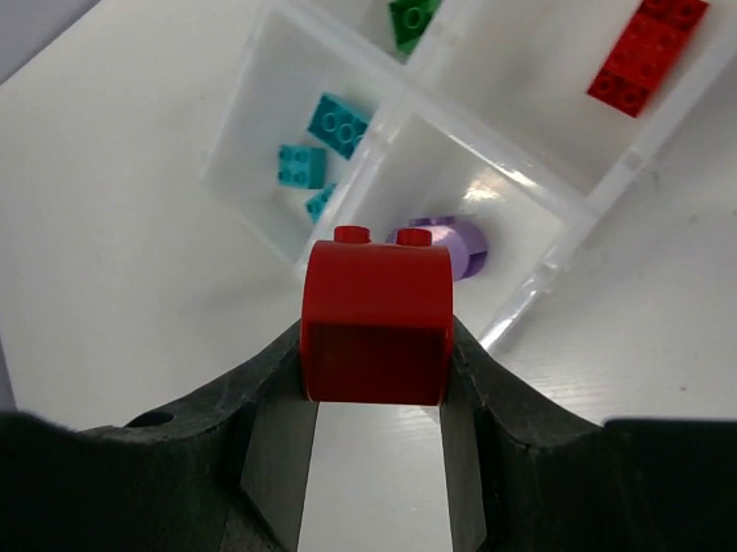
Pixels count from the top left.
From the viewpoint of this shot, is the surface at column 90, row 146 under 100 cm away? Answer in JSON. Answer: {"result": true}
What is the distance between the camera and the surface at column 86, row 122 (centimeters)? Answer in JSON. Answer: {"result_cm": 57.2}
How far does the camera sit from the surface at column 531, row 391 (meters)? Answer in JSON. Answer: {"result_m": 0.090}
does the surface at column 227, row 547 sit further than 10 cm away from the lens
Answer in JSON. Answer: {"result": false}
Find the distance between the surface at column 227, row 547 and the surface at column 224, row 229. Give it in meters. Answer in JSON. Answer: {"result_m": 0.429}
